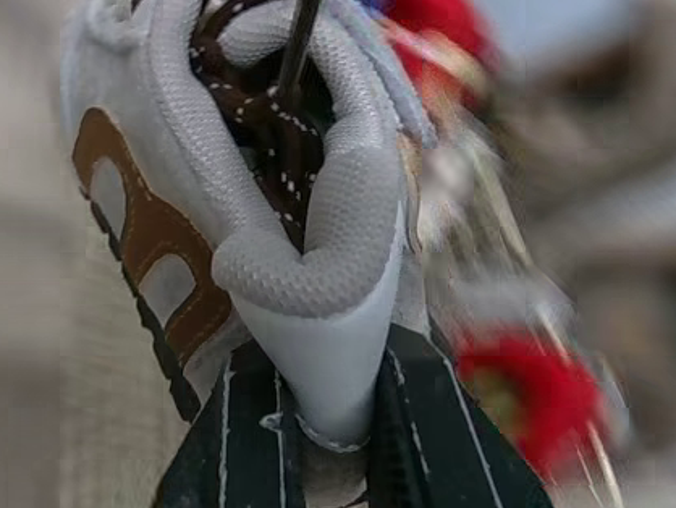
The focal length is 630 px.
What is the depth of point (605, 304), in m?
0.253
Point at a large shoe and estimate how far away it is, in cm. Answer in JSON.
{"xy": [240, 237], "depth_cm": 7.6}
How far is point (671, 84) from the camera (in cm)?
26.2
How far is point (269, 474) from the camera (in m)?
0.063
